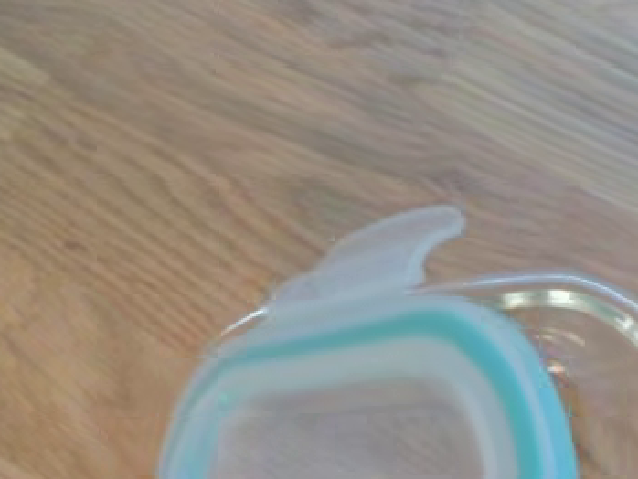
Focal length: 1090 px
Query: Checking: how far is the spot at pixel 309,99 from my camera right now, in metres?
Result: 0.330
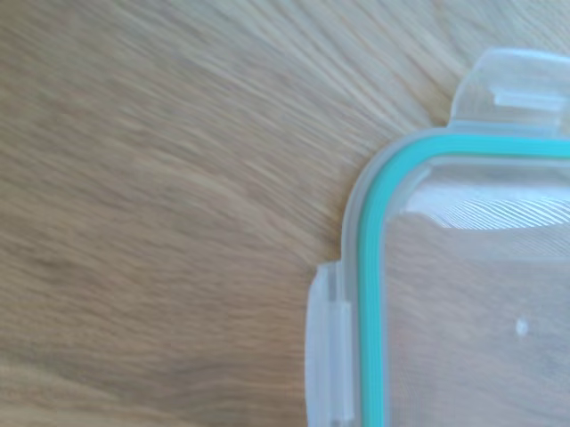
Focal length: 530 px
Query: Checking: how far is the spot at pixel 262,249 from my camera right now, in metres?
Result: 0.153
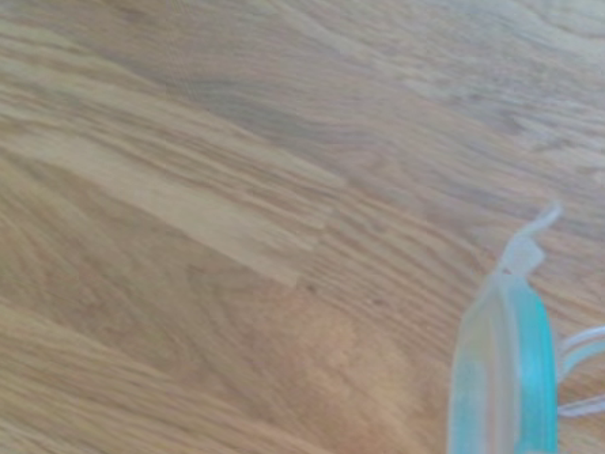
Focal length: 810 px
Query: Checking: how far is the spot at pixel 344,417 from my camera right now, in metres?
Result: 0.317
